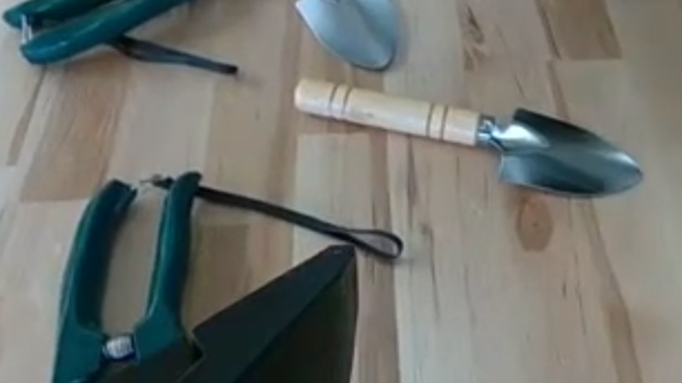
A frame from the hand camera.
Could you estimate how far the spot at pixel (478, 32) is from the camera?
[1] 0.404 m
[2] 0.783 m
1
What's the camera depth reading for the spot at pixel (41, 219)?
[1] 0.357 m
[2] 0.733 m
1
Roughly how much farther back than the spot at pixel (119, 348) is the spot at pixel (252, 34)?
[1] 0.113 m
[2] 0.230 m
1
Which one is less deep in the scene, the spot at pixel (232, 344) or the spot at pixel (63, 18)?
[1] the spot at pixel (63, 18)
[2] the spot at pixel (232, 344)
2
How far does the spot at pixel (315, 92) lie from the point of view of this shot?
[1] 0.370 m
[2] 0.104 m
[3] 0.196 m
1
